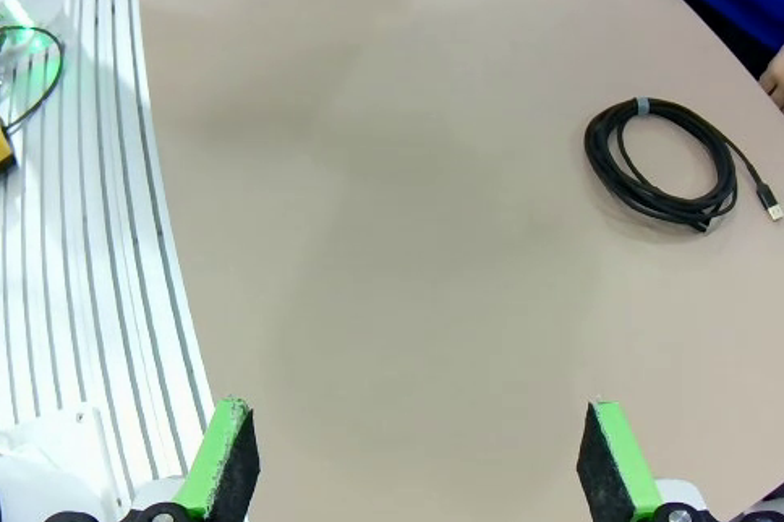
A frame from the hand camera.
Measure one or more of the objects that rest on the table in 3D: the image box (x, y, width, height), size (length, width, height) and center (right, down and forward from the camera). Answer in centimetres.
- coiled black cable: [585, 97, 197, 135]; [17.0, 13.5, 1.7]; [25.0, -8.5, 46.4] cm

